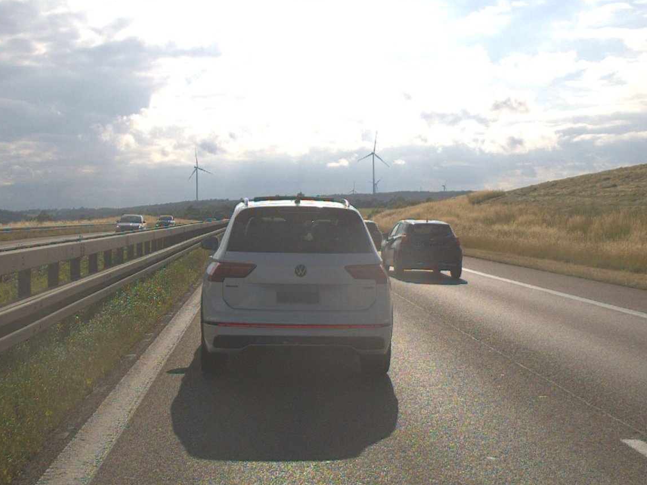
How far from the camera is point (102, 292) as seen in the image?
11.5 m

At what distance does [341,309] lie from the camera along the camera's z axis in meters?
7.98

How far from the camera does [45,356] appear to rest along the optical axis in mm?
8007

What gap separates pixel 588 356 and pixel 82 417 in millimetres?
5925

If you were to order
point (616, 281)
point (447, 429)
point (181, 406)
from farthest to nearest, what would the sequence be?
point (616, 281) > point (181, 406) > point (447, 429)

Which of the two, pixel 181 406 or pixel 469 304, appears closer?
pixel 181 406

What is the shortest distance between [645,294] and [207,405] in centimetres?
1521

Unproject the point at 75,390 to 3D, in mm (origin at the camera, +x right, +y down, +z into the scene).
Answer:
(-2132, 1210, 7829)

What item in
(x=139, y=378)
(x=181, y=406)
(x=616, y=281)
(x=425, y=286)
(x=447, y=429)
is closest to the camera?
(x=447, y=429)

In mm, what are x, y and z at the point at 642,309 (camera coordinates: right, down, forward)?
(5632, 1118, 16485)

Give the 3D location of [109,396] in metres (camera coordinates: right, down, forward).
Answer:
(-1.81, 1.24, 7.69)

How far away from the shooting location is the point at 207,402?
24.8 ft

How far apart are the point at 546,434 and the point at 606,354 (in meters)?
4.41

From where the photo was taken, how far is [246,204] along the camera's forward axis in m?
8.25

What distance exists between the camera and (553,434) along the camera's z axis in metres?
6.53

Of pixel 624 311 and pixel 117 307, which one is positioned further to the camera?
pixel 624 311

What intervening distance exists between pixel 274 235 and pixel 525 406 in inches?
97.1

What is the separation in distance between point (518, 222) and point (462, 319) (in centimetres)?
5899

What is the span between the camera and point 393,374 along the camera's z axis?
858cm

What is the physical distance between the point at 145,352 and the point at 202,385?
2217 millimetres

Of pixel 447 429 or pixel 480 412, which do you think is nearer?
pixel 447 429

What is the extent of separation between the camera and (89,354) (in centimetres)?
900

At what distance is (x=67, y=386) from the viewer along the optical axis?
747 cm
